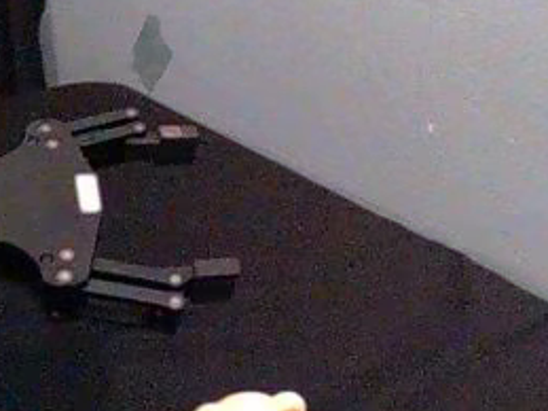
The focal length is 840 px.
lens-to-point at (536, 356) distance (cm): 46.3
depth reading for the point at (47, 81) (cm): 98.5
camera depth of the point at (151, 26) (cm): 77.9
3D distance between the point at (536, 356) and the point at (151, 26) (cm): 47.8
